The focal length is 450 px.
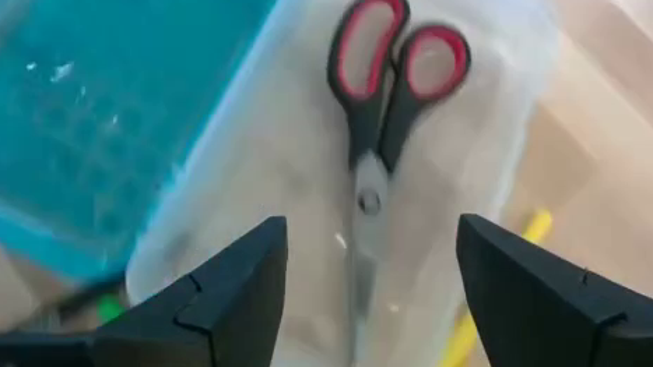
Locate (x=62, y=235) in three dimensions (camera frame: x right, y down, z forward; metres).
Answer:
(-0.127, 0.025, 0.223)

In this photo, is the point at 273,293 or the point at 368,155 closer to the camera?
the point at 273,293

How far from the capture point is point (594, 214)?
0.802ft

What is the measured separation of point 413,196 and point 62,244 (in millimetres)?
175

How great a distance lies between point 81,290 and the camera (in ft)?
0.718

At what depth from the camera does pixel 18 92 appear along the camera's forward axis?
0.765 feet

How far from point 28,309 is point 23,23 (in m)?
0.147

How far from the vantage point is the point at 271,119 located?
0.788 ft

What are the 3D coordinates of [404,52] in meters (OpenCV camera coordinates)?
(0.043, -0.072, 0.245)

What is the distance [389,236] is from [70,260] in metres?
0.155

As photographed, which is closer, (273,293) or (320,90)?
(273,293)

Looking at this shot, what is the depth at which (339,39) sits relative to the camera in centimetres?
24.1

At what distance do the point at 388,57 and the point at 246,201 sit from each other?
0.354ft

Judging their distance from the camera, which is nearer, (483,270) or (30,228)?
(483,270)

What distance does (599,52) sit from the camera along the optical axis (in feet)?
0.866

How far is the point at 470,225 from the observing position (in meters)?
0.100

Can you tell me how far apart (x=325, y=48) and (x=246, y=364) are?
8.08 inches

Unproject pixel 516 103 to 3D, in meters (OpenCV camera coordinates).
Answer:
(0.109, -0.045, 0.254)

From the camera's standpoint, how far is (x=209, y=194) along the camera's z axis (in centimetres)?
23.0

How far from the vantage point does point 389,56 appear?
246mm

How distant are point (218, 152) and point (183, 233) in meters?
0.044
